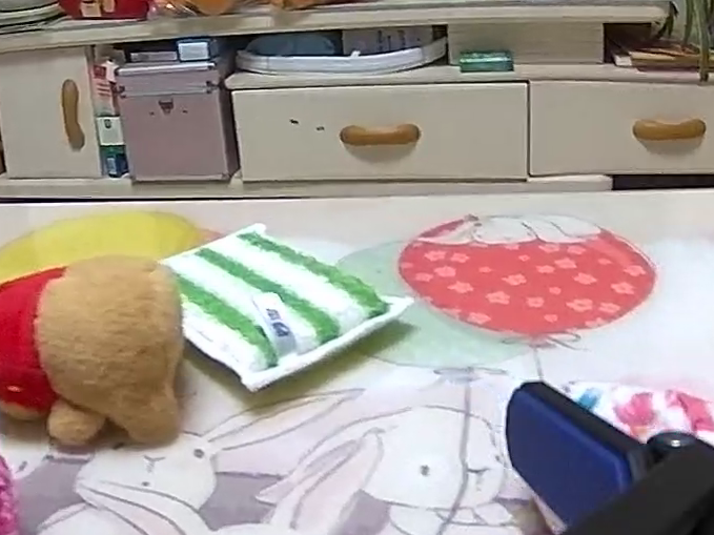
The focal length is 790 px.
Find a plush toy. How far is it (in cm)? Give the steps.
Position in the image: (76, 348)
Edge pixels: (66, 266), (71, 446)
Span in pixels = sqrt((71 - 66)^2 + (446 - 266)^2) = 180 px
Physical span ≈ 7.0 cm
Distance = focal length * physical span / span in pixels = 790 * 7.0 / 180 = 30.7 cm
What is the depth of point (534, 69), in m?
1.230
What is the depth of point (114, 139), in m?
1.458
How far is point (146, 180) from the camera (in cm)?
145.2
